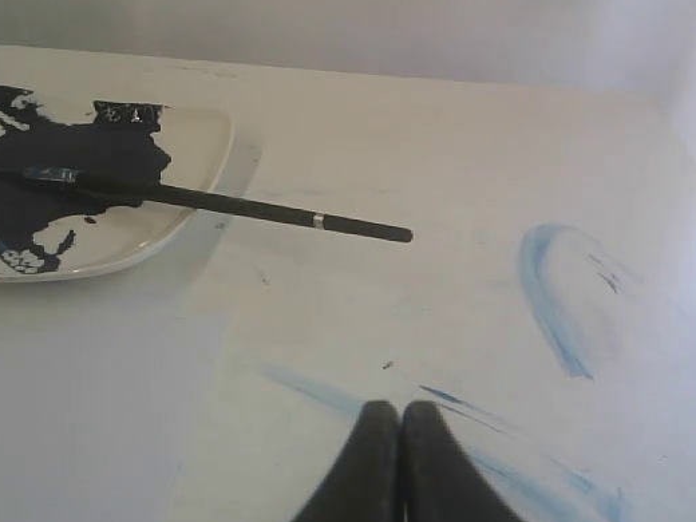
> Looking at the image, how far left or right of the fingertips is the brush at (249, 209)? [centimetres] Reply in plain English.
The lateral move that lines the hand up with the brush at (249, 209) is 8.3 cm left.
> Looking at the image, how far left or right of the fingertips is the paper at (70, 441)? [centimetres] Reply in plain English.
The lateral move that lines the hand up with the paper at (70, 441) is 14.3 cm left.
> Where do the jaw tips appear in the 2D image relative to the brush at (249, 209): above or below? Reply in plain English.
In the 2D image, the jaw tips are below the brush at (249, 209).
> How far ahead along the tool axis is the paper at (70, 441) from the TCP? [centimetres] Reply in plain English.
The along-axis distance from the fingertips to the paper at (70, 441) works out to 15.5 cm.
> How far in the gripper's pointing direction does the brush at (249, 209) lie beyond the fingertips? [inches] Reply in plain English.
The axial distance from the jaws to the brush at (249, 209) is 11.6 in.
